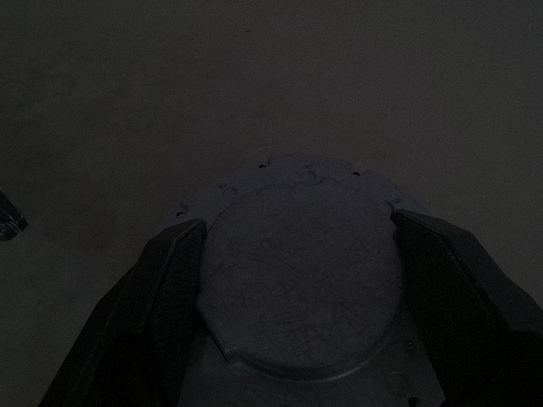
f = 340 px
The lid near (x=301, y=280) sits 3.4in from the camera.
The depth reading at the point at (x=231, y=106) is 7.3in.
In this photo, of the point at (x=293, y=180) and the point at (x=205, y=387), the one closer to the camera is the point at (x=205, y=387).
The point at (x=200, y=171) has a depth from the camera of 6.0in.
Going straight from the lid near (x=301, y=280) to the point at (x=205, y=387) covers 1.3in.
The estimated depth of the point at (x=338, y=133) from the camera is 6.8in.
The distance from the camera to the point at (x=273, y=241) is 3.7in.
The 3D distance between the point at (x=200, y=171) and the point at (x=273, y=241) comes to 2.8in.
